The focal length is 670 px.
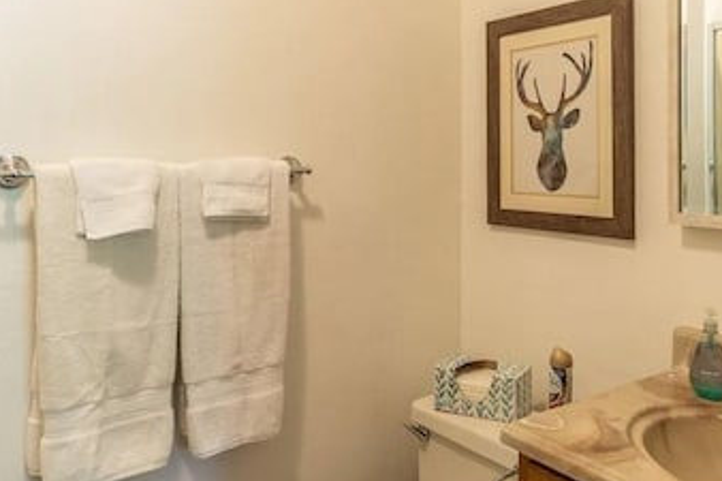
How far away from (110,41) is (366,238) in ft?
2.42

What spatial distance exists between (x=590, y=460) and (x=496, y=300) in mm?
862

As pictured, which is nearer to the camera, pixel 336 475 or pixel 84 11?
pixel 84 11

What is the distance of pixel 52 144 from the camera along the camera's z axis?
1.31 m

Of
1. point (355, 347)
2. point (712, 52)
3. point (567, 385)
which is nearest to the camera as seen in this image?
point (712, 52)

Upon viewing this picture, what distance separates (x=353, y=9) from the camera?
164cm

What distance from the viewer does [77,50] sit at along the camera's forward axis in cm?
132

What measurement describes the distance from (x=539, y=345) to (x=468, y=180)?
0.49 m

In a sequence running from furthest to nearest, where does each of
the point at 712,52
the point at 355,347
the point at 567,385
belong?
the point at 355,347 → the point at 567,385 → the point at 712,52

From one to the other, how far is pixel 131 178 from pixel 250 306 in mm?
365

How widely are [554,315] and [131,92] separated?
1.08 meters

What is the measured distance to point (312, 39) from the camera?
1.59 m

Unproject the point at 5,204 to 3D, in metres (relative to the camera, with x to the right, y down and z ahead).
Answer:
(-0.64, -0.07, 1.28)

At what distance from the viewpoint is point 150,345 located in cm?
137

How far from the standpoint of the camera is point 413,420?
1.65 meters

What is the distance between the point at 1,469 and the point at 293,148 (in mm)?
838

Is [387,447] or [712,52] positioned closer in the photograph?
[712,52]

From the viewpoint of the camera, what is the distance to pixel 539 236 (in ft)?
5.43

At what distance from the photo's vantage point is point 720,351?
3.86 ft

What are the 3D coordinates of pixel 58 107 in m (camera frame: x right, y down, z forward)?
(-0.56, -0.25, 1.31)

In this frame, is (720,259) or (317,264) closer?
(720,259)

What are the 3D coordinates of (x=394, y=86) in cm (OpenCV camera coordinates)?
(9, -40, 172)

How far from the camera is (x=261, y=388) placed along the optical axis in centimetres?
149
